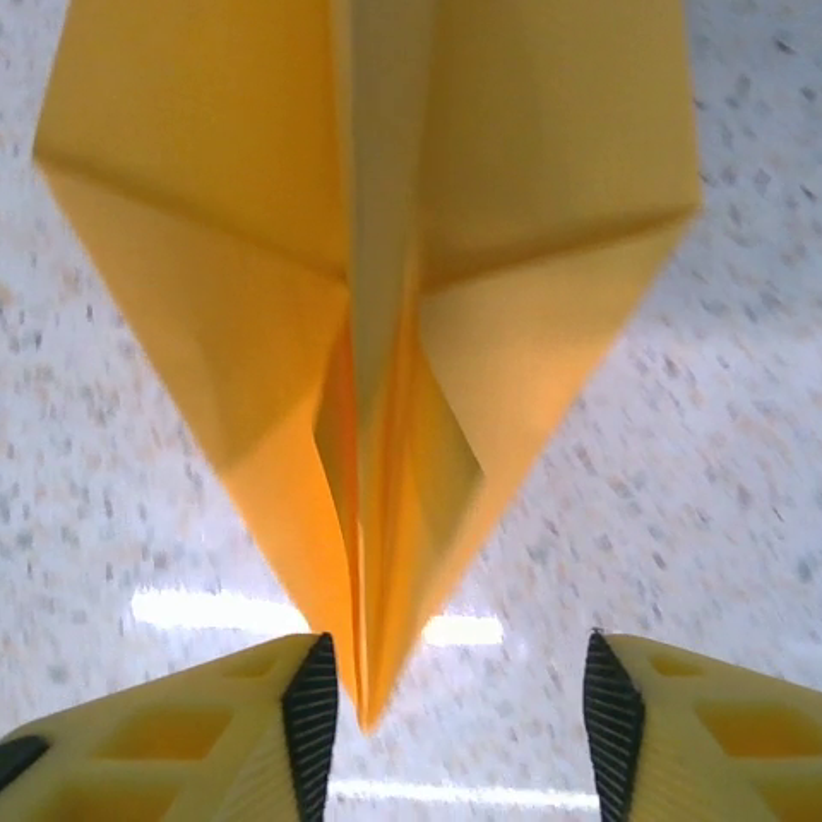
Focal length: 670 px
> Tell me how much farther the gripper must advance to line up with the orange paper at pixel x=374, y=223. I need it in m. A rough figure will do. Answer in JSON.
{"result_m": 0.05}
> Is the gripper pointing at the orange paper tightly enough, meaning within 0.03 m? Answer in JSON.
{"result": false}
